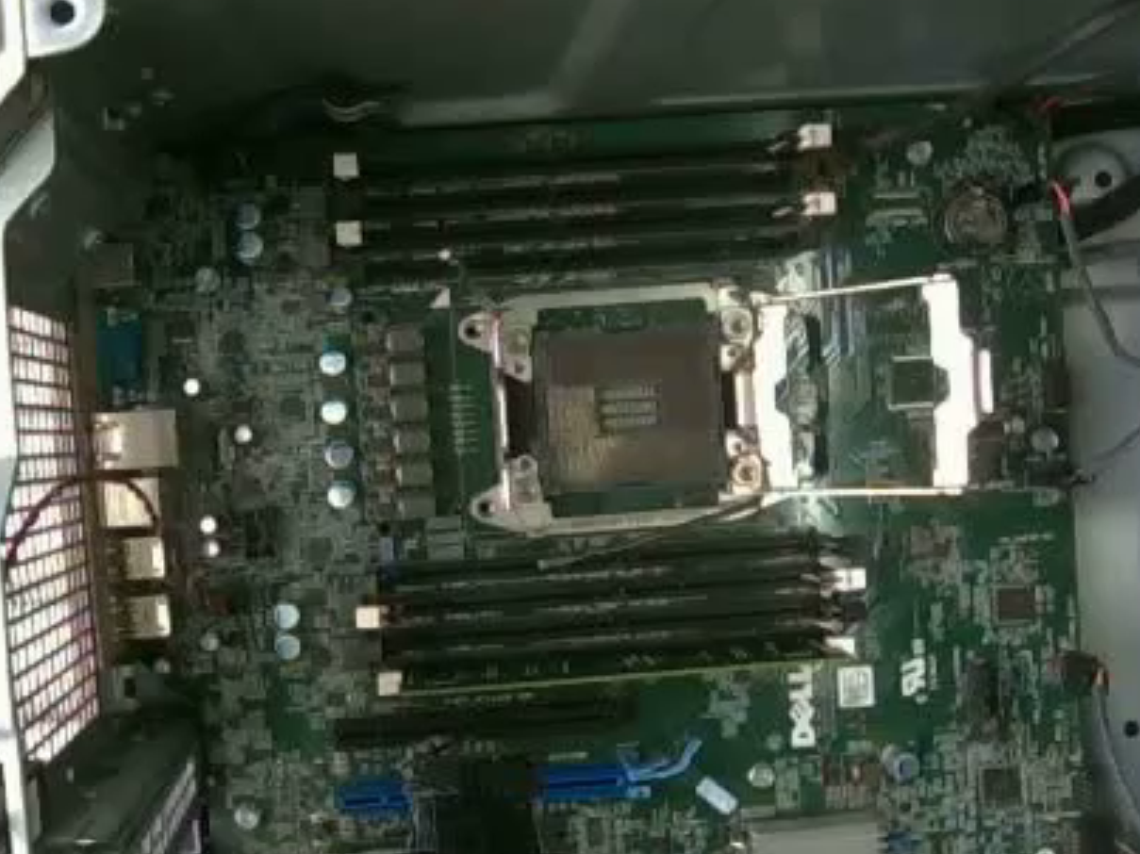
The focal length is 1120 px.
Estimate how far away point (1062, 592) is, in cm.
35.8
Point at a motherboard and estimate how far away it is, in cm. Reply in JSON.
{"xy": [618, 459], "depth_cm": 35.1}
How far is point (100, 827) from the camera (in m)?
0.25
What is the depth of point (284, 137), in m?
0.35
